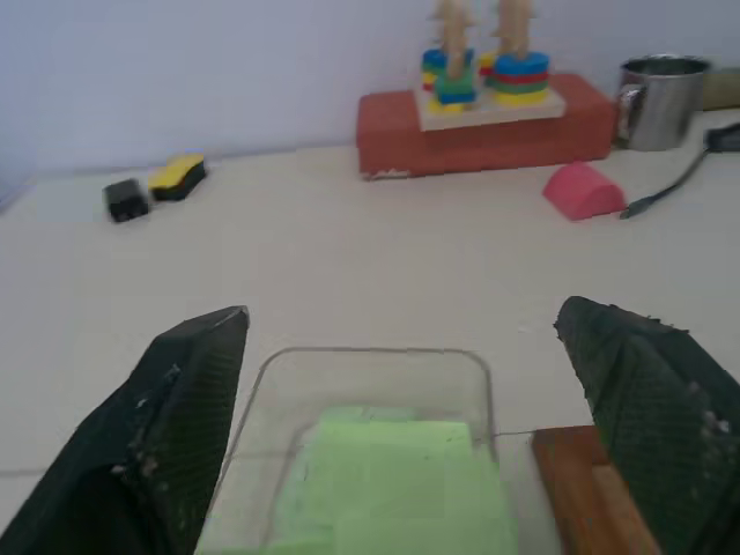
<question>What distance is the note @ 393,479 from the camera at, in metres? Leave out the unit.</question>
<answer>0.192</answer>
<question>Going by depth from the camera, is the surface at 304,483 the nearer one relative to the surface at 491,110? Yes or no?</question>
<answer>Yes.</answer>
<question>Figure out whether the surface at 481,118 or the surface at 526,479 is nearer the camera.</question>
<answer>surface at 526,479</answer>
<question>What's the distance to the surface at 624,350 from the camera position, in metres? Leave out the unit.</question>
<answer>0.076</answer>
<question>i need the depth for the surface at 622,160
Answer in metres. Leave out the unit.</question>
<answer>0.440</answer>
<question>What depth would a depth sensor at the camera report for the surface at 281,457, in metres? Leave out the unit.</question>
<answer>0.217</answer>
